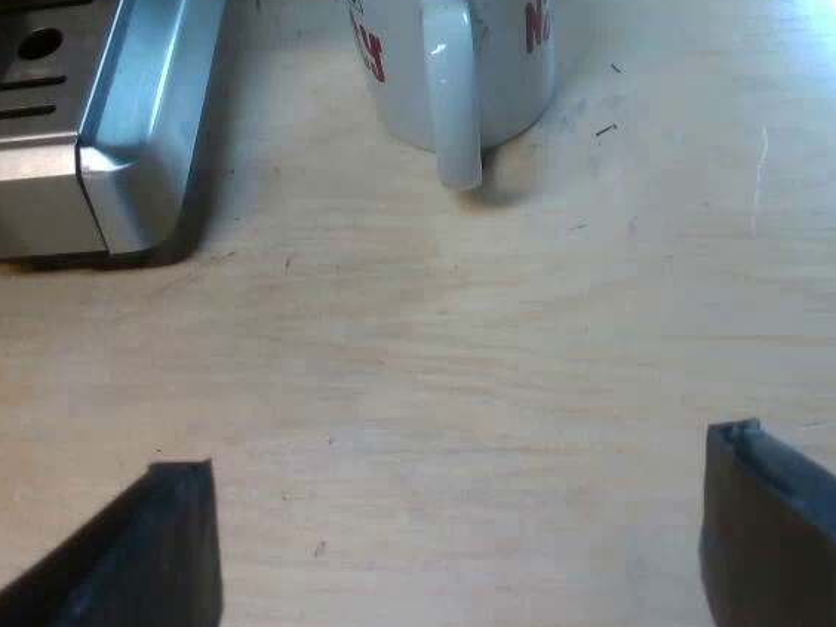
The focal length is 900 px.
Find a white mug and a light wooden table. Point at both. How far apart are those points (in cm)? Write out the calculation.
White mug: at (446, 28), depth ≈ 29.9 cm
Light wooden table: at (543, 347), depth ≈ 32.0 cm
Difference in the image plane ≈ 11.2 cm
Depth difference = 32.0 − 29.9 = 2.1 cm
Distance = √(difference in the image plane² + depth difference²) = √(11.2² + 2.1²) = 11.4 cm
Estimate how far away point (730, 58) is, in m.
0.388
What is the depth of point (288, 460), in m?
0.308
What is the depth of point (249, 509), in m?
0.300
